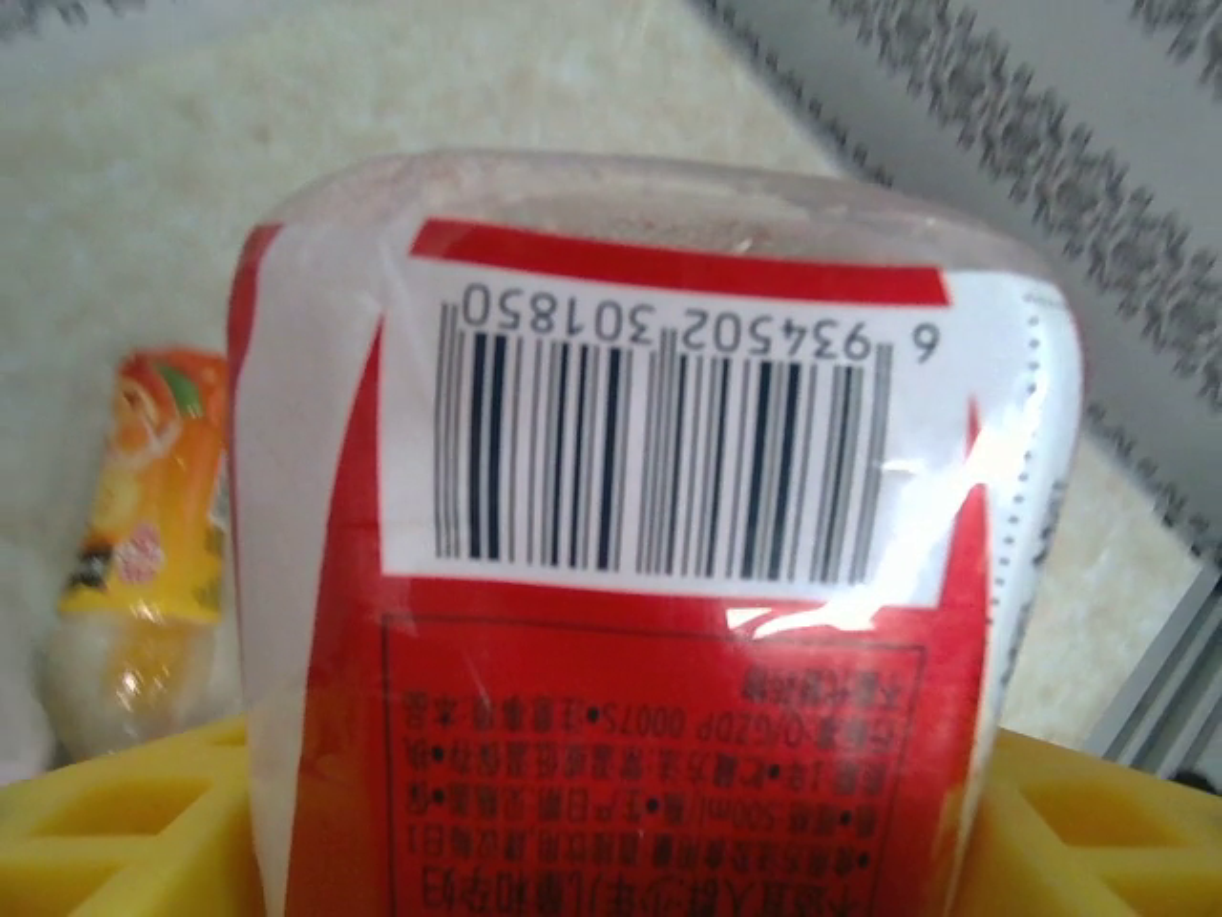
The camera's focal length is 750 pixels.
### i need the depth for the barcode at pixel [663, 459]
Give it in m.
0.045 m

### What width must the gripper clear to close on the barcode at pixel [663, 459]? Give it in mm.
15 mm

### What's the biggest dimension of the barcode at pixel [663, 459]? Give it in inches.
1.1 in

